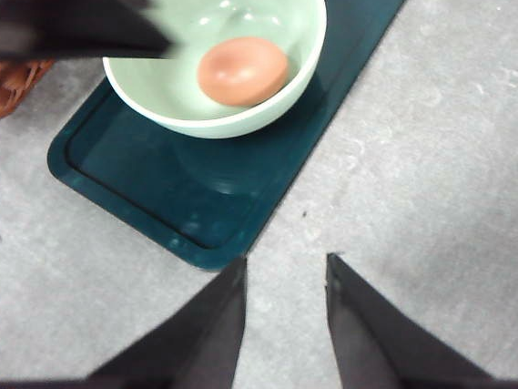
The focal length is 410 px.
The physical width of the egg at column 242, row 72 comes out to 55 millimetres.
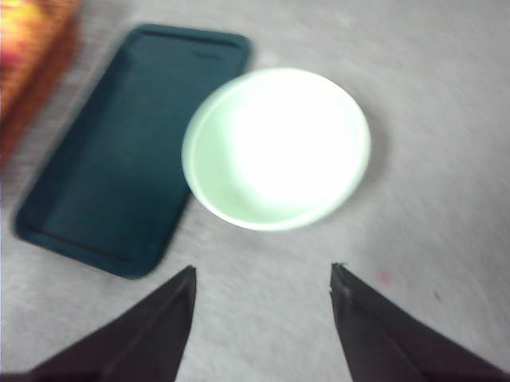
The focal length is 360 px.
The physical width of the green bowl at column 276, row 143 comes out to 141 millimetres.
